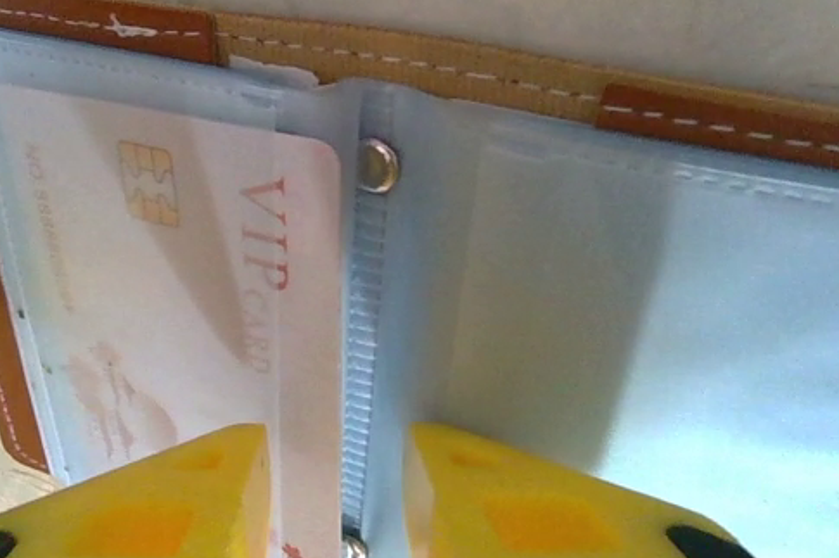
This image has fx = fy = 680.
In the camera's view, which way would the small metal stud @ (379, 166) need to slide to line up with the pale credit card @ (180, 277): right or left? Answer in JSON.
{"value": "left"}

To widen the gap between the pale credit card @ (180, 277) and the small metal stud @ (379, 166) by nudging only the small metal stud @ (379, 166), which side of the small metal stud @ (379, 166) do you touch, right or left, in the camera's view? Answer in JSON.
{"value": "left"}

